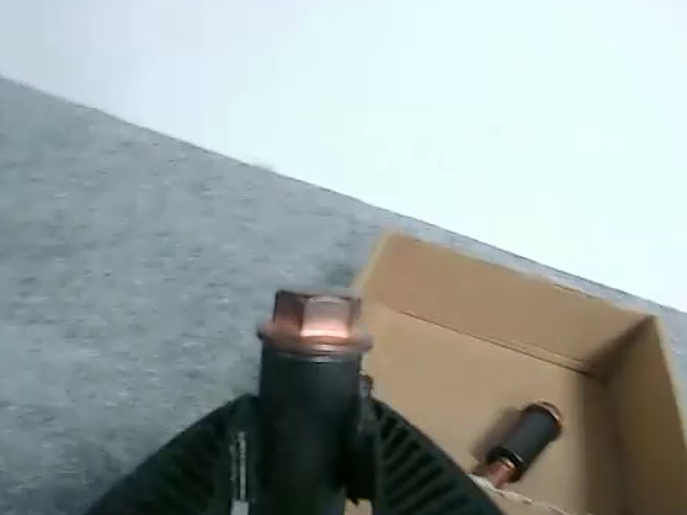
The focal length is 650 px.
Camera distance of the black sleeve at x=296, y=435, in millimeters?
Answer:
roughly 115 mm
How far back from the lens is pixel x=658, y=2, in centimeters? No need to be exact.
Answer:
roughly 42 cm
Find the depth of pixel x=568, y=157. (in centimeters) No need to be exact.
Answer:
roughly 48 cm
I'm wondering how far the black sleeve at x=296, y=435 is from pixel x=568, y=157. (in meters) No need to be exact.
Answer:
roughly 0.41 m
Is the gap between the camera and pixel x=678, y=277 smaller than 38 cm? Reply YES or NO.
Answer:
NO
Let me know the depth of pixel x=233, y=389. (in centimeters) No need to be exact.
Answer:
roughly 31 cm
